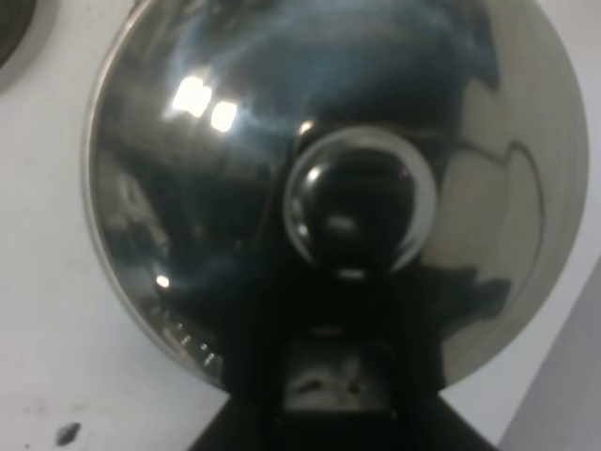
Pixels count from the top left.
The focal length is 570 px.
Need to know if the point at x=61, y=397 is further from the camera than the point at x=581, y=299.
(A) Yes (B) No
(B) No
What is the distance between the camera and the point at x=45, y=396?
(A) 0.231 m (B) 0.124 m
(A) 0.231 m
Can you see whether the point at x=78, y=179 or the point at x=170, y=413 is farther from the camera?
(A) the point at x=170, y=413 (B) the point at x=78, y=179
(A) the point at x=170, y=413
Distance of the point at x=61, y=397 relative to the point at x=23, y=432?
0.021 m
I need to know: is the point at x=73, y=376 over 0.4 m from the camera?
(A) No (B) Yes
(A) No
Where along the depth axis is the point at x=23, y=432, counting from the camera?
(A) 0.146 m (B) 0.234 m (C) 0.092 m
(B) 0.234 m
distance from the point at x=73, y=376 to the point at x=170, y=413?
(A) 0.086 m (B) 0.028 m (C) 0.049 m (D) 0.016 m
(C) 0.049 m
